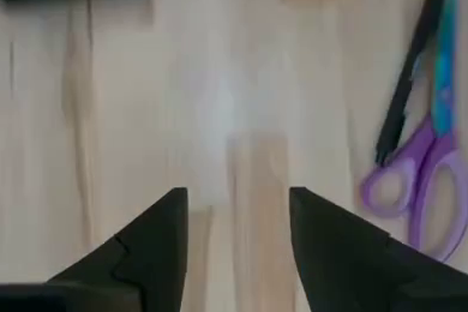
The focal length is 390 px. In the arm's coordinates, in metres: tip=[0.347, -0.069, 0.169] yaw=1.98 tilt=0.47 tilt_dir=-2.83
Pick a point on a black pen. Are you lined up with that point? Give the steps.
Black pen: pixel (425, 30)
Where the gripper would land: (208, 191)
Gap right in the picture ≈ 0.154 m
Gap up in the picture ≈ 0.113 m
Picture right, in the arm's axes = (cos(yaw), sin(yaw)) = (cos(1.98), sin(1.98)) = (-0.398, 0.917)
Picture up, in the arm's axes = (-sin(yaw), cos(yaw)) = (-0.917, -0.398)
Move = gap right * picture right + gap up * picture up = 0.154 * (-0.398, 0.917) + 0.113 * (-0.917, -0.398) = (-0.165, 0.096) m
New position = tip + move = (0.347, -0.069) + (-0.165, 0.096) = (0.182, 0.027) m
Distance to move = sqrt((-0.165)^2 + 0.096^2) = 0.191 m
Lined up (within 0.02 m)? 0.191 >= 0.02, so no
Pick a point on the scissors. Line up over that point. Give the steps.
Scissors: pixel (429, 153)
Where the gripper would land: (208, 191)
Gap right in the picture ≈ 0.153 m
Gap up in the picture ≈ 0.027 m
Picture right, in the arm's axes = (cos(yaw), sin(yaw)) = (cos(1.98), sin(1.98)) = (-0.398, 0.917)
Picture up, in the arm's axes = (-sin(yaw), cos(yaw)) = (-0.917, -0.398)
Move = gap right * picture right + gap up * picture up = 0.153 * (-0.398, 0.917) + 0.027 * (-0.917, -0.398) = (-0.086, 0.130) m
New position = tip + move = (0.347, -0.069) + (-0.086, 0.130) = (0.261, 0.061) m
Distance to move = sqrt((-0.086)^2 + 0.130^2) = 0.156 m
Lined up before the move (within 0.02 m)? 0.156 >= 0.02, so no
